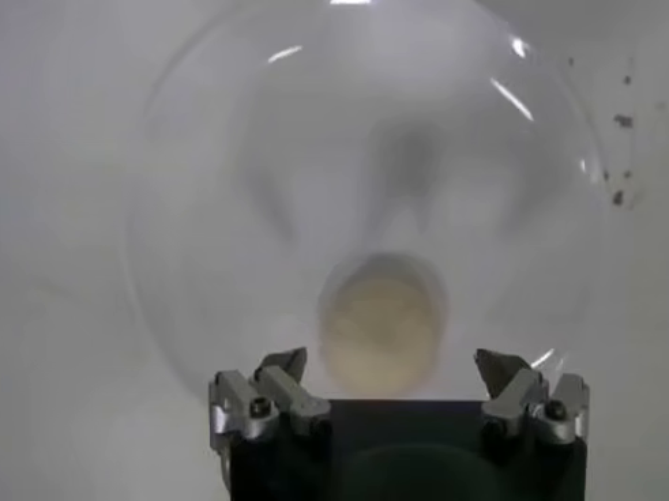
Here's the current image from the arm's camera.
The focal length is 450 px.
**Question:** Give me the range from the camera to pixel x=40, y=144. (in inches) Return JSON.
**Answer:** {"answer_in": 12.4}

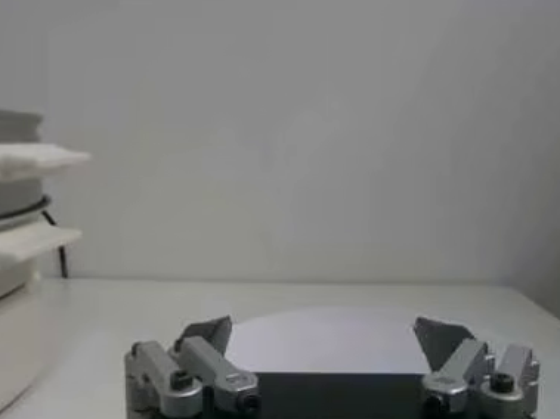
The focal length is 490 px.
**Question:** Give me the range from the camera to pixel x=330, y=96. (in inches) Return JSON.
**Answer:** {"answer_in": 24.9}

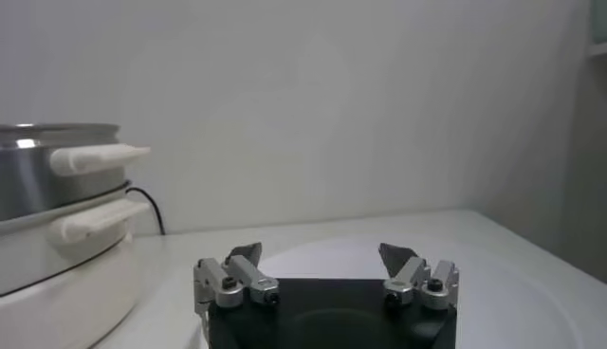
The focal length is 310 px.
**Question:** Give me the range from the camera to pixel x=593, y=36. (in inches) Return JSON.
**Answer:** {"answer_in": 22.0}

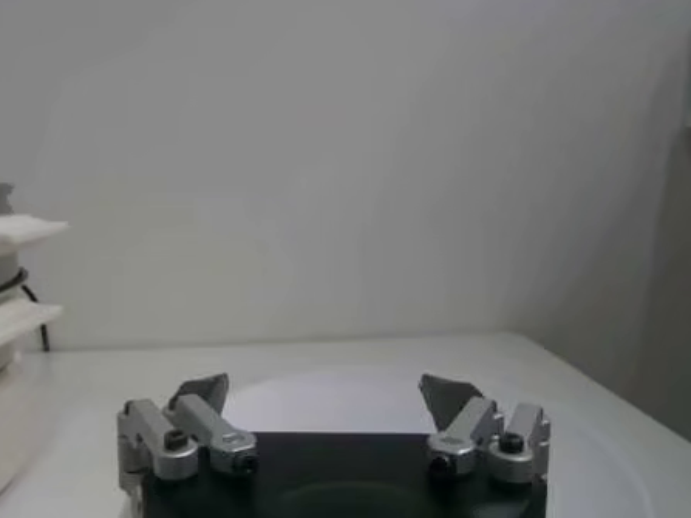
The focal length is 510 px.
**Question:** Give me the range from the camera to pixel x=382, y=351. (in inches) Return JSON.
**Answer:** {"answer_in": 25.0}

